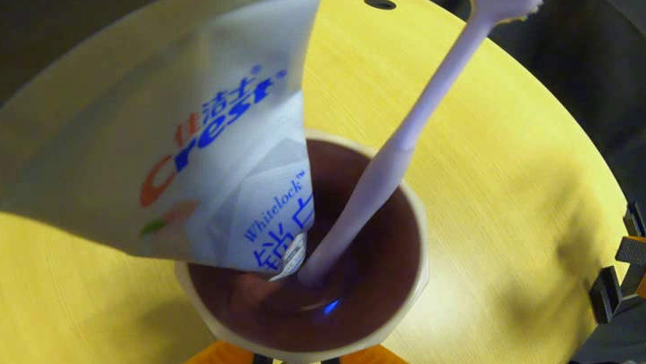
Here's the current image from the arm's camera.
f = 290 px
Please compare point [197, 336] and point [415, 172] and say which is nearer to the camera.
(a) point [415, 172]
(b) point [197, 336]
b
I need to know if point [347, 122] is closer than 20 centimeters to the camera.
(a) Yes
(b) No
b
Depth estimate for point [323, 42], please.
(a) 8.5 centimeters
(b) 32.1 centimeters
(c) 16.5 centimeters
b
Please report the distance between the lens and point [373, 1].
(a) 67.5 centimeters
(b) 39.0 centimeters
b
